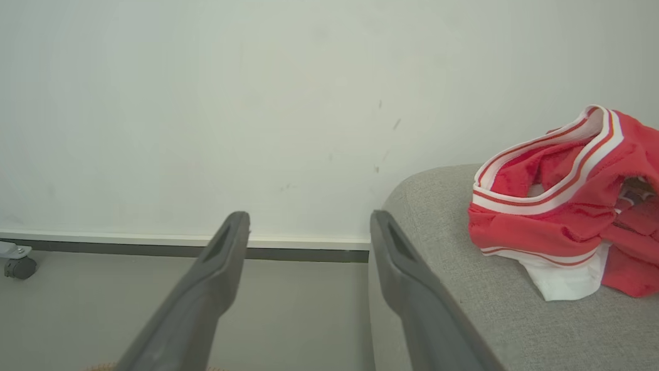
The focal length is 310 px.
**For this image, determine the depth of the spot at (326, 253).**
about 70.9 centimeters

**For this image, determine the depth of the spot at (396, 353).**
about 28.9 centimeters

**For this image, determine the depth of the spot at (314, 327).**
about 58.8 centimeters

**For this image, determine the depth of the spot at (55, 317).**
about 60.6 centimeters

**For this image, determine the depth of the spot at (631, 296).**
about 21.9 centimeters

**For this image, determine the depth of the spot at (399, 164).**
about 59.5 centimeters

